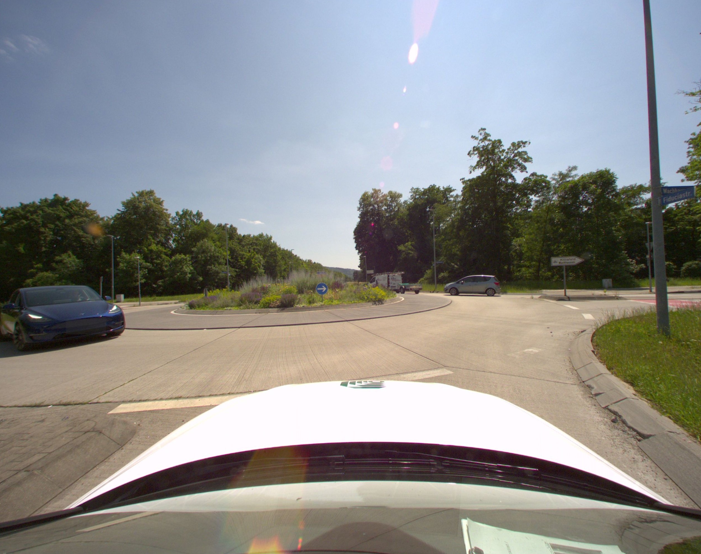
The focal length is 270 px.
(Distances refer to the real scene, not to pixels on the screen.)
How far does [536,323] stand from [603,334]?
8.69 feet

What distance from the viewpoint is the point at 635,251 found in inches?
1626

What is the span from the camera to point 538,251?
35728mm

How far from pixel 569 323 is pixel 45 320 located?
46.5 ft

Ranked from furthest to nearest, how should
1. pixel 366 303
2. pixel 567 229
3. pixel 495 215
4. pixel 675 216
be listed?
1. pixel 675 216
2. pixel 495 215
3. pixel 567 229
4. pixel 366 303

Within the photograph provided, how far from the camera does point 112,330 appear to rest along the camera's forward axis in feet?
27.1

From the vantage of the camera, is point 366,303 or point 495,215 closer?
point 366,303

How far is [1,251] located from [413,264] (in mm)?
61897

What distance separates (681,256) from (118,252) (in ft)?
268

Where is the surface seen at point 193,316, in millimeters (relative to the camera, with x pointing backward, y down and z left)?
(-12055, 1699, 6863)

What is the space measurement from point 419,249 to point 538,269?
80.9 ft

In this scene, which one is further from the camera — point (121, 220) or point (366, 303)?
point (121, 220)

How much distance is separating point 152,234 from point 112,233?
539 cm

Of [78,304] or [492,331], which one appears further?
[78,304]

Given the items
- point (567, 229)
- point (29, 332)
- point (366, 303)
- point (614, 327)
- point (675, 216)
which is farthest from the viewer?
point (675, 216)

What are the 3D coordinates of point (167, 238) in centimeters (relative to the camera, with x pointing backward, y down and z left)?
(-5077, -690, 3350)

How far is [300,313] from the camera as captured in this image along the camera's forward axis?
11046mm

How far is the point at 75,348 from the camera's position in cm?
689

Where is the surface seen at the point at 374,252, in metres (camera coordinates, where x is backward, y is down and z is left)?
(-57.58, -5.13, -5.31)

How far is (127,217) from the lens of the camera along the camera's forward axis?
48243 mm

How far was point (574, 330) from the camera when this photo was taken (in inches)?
268

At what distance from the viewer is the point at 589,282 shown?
25.5 metres

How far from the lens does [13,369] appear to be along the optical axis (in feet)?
17.5
